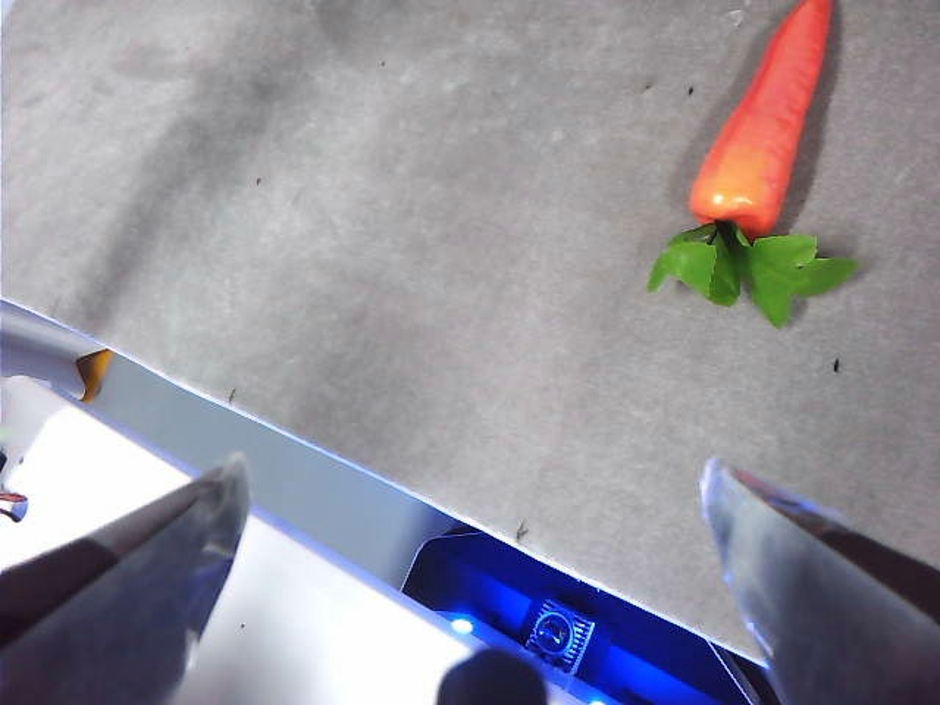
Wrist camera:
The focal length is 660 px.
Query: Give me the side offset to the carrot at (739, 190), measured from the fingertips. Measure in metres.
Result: right 0.115 m
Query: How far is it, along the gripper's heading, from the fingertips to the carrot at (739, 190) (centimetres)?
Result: 18.6 cm
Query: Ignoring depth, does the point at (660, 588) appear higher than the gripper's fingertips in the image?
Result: no
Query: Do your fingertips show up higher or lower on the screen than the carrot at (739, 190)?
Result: lower
